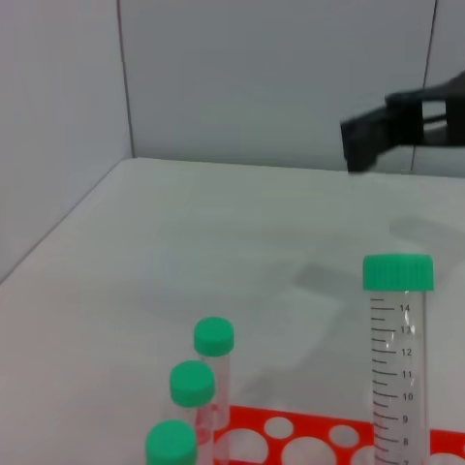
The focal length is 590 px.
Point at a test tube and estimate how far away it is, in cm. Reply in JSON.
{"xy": [191, 380], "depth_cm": 27.1}
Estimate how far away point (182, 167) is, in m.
0.795
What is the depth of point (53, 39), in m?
0.581
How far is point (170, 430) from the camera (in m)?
0.246
